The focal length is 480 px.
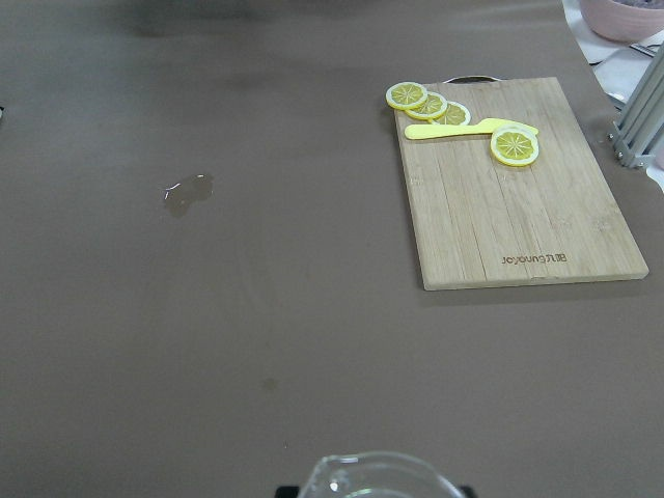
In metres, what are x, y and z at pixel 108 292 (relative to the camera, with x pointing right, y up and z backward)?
(-0.248, -0.049, -0.530)

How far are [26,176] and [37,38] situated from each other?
0.325m

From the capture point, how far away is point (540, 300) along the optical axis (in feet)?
1.678

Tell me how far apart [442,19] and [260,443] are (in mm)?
720

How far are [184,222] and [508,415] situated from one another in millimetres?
414

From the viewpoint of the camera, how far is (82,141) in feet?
2.175

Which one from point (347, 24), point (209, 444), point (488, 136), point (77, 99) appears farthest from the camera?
point (347, 24)

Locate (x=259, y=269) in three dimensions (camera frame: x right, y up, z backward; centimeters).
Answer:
(-8.3, -2.5, -54.2)

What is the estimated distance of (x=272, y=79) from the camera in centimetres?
73.1

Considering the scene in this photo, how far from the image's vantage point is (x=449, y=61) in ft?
2.437

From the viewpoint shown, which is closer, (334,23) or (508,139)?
(508,139)

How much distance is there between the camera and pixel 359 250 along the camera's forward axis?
55.3cm

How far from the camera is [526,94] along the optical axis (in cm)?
67.0

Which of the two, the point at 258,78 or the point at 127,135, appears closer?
the point at 127,135

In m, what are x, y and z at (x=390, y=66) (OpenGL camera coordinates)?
(0.088, 0.279, -0.740)

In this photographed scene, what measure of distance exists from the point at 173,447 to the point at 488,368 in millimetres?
306

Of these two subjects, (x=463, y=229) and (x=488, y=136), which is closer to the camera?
(x=463, y=229)

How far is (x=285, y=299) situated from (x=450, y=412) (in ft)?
0.662

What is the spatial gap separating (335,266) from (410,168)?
6.40 inches

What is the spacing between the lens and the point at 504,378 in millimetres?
466

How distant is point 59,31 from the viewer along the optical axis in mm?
813

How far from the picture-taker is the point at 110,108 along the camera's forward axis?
2.299 feet

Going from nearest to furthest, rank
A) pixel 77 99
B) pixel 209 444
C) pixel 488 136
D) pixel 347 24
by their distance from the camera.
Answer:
pixel 209 444
pixel 488 136
pixel 77 99
pixel 347 24
